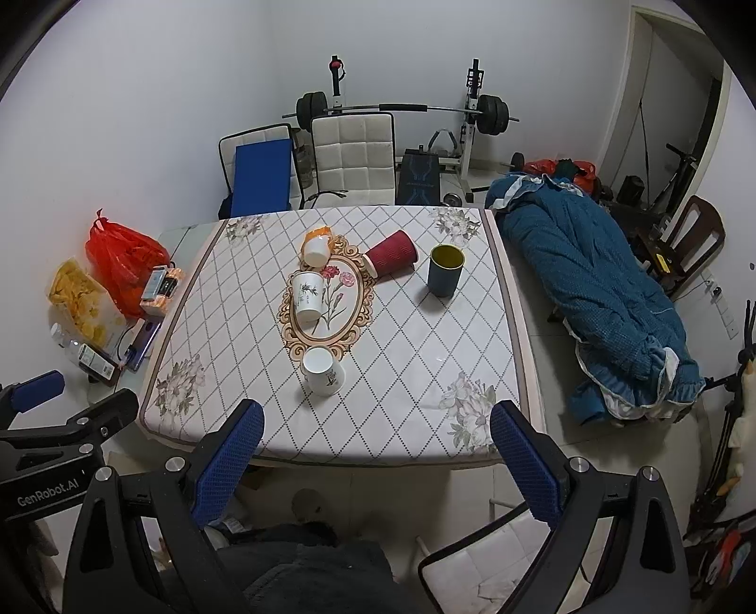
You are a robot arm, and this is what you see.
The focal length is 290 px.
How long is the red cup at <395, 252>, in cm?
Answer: around 12 cm
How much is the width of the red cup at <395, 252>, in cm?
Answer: around 8 cm
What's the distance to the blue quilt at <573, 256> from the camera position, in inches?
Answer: around 48 in
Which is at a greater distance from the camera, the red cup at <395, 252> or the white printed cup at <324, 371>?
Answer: the red cup
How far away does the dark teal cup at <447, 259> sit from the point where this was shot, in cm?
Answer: around 62 cm
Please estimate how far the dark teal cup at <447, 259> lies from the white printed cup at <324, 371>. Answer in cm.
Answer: around 36 cm
